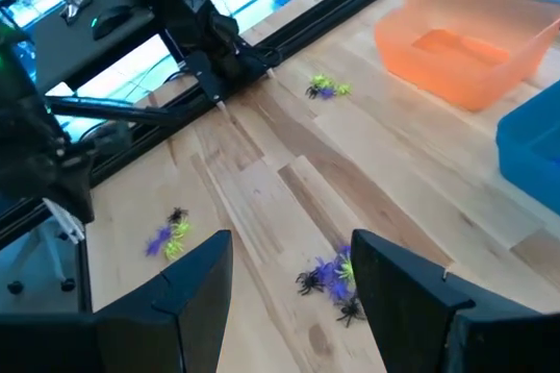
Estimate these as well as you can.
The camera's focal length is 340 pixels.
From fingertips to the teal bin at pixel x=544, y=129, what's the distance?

39.0 centimeters

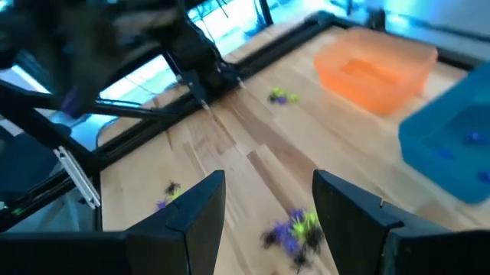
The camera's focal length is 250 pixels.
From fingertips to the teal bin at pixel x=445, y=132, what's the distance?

40.1 centimeters

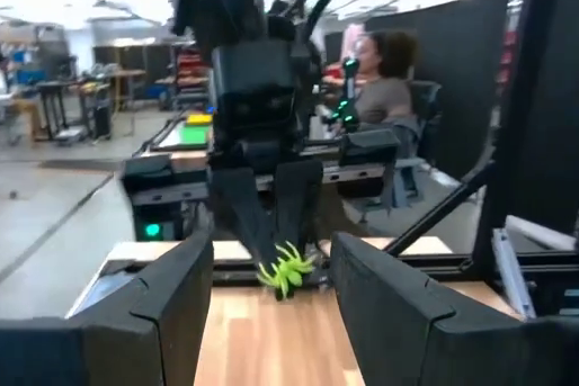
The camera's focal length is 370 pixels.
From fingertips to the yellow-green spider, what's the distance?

9.7 centimeters

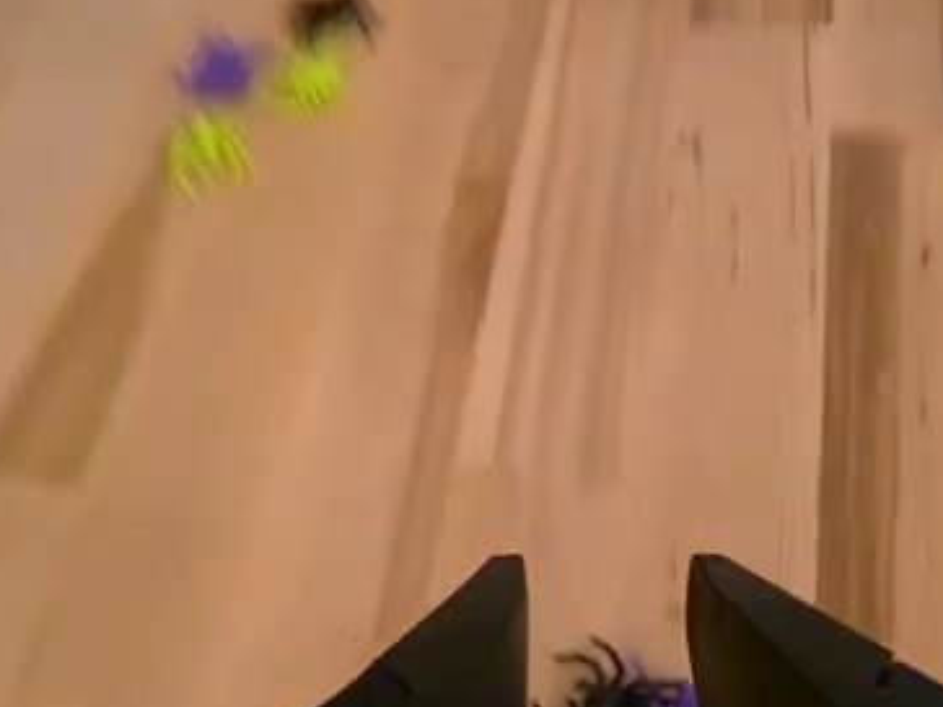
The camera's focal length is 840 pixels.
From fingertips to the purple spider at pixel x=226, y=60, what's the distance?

24.1 centimeters

